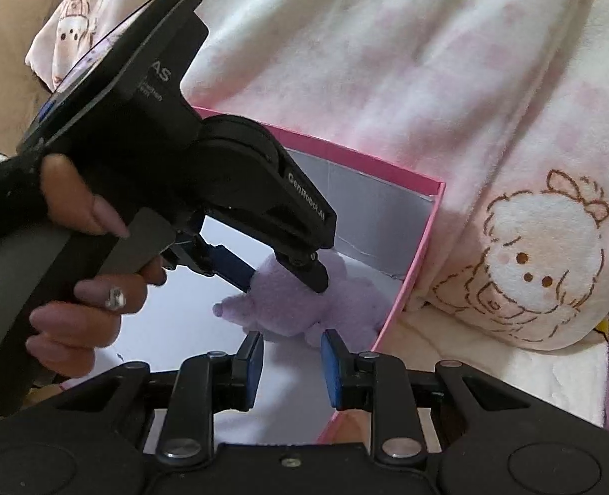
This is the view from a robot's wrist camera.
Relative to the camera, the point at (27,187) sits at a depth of 0.094 m.
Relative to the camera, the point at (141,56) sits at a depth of 0.098 m.
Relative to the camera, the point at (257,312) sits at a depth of 0.250 m.
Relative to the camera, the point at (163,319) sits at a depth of 0.270 m.
